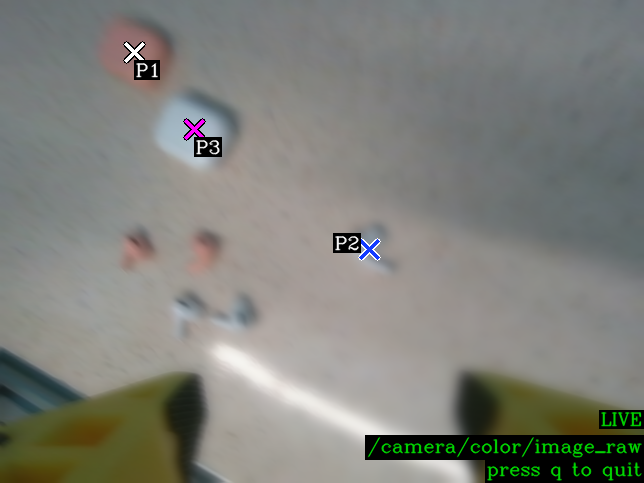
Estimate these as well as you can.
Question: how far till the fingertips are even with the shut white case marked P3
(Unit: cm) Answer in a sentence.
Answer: The shut white case marked P3 is 21.2 centimeters ahead.

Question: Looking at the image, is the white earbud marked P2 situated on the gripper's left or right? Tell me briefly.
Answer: Easy: right.

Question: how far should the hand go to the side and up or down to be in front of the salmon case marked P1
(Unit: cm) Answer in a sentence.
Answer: Translate 14.6 centimeters to the left and 7.2 centimeters up.

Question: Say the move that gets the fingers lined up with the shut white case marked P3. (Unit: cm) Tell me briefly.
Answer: Just 9.2 centimeters to the left and 2.4 centimeters up.

